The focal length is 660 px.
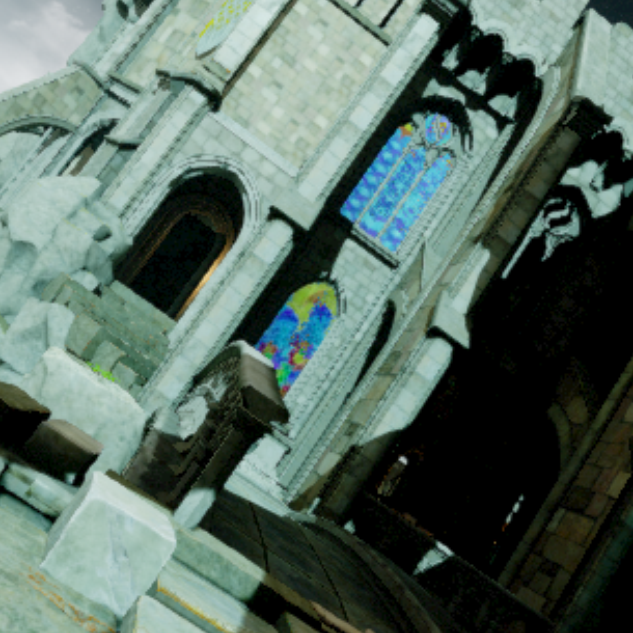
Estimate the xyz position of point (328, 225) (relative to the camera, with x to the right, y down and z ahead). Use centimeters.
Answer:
(31, -277, 2048)

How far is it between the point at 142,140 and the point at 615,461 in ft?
50.5

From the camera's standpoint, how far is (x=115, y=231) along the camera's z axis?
722 inches

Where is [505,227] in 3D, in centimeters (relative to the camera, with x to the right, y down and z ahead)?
(422, -200, 1539)

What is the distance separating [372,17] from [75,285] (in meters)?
12.5

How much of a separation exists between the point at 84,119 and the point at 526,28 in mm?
16127

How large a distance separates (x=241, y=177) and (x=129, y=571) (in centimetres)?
1725

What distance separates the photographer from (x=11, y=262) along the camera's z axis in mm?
17040

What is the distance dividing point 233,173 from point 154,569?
1745 cm

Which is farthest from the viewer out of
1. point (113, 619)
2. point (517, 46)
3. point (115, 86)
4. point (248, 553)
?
point (115, 86)

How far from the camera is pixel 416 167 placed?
2732 cm

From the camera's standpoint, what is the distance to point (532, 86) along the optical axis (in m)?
20.9

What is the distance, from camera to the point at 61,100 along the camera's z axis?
24.7 metres

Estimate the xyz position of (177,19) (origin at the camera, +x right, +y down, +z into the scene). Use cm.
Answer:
(-563, -1179, 2664)

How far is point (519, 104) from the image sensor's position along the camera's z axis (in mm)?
21480

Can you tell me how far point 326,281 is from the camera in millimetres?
20425

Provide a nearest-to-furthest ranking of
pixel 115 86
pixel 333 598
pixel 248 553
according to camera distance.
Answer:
pixel 248 553 < pixel 333 598 < pixel 115 86

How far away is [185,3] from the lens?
26840 millimetres

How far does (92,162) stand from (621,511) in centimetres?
1657

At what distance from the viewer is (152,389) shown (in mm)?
13044

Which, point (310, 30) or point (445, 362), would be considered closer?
point (445, 362)

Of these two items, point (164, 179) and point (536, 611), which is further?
point (164, 179)
